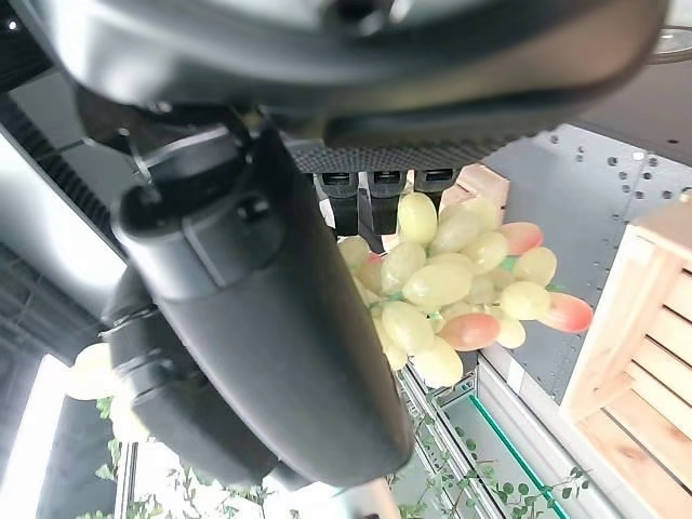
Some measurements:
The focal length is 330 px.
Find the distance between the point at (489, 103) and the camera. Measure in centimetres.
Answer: 4.7 centimetres.
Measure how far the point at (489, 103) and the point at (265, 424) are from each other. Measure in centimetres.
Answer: 7.4 centimetres.
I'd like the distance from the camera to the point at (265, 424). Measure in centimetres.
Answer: 7.2 centimetres.
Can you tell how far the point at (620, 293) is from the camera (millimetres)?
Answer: 324 millimetres.
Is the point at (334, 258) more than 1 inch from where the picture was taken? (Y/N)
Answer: Y.
